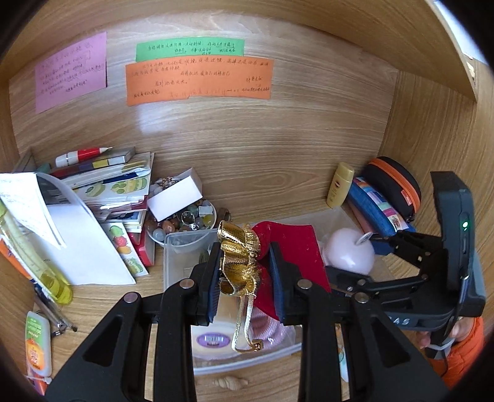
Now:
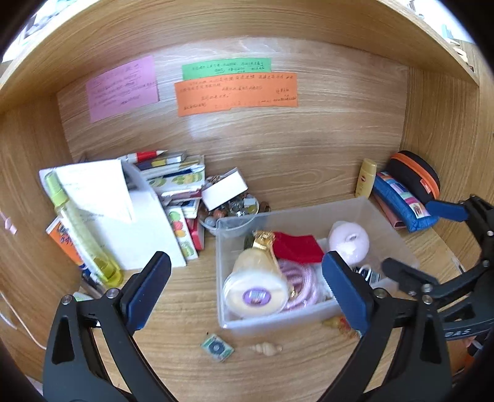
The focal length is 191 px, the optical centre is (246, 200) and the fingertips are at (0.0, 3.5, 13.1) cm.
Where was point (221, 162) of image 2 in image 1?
[175, 161]
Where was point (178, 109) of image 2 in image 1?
[127, 97]
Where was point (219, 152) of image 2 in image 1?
[173, 150]
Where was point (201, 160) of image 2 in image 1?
[149, 160]
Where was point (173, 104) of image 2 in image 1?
[122, 90]
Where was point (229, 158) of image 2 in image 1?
[184, 156]
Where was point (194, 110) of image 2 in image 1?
[146, 98]
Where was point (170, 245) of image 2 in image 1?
[115, 262]
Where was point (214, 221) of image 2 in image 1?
[163, 235]
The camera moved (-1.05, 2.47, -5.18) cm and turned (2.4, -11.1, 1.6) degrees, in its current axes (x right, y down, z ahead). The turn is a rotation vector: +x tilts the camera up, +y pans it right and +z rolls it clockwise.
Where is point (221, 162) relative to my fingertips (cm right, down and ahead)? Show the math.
In image 1: (175, 161)
Lens distortion: too large to triangulate
Estimated depth ~ 34.6 cm
Right of the camera = (x - centre x) * depth / focal length = (221 - 246) * 34.6 / 191 = -4.5 cm
Down from the camera = (y - centre y) * depth / focal length = (162 - 200) * 34.6 / 191 = -6.9 cm
Offset = (right, down, depth) - fingertips = (-4.5, -6.9, 34.6) - (0.0, 3.5, 13.1) = (-4.5, -10.4, 21.5) cm
Would the fingertips close on that exact spot? no
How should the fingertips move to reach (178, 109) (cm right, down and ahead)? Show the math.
In image 1: (127, 97)
Lens distortion: too large to triangulate
Estimated depth ~ 27.9 cm
Right of the camera ~ -11.5 cm
Down from the camera ~ -15.2 cm
Offset = (right, down, depth) - fingertips = (-11.5, -15.2, 27.9) - (0.0, 3.5, 13.1) = (-11.5, -18.7, 14.8) cm
Would the fingertips close on that exact spot? no
